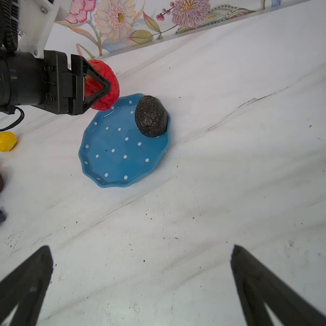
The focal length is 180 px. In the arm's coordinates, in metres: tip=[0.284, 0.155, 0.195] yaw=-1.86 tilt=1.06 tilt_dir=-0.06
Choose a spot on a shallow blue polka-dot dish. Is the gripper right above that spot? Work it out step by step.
Shallow blue polka-dot dish: pixel (112, 158)
Going straight down, the gripper lands at: (194, 270)
Gap right in the picture: about -0.132 m
Gap up in the picture: about 0.178 m
Picture right, in the arm's axes = (cos(yaw), sin(yaw)) = (cos(-1.86), sin(-1.86)) = (-0.285, -0.958)
Picture up, in the arm's axes = (-sin(yaw), cos(yaw)) = (0.958, -0.285)
Move = gap right * picture right + gap up * picture up = -0.132 * (-0.285, -0.958) + 0.178 * (0.958, -0.285) = (0.208, 0.076) m
New position = tip + move = (0.284, 0.155) + (0.208, 0.076) = (0.492, 0.231) m
Length of the move = sqrt(0.208^2 + 0.076^2) = 0.221 m
Lined up (within 0.02 m)? 0.221 >= 0.02, so no
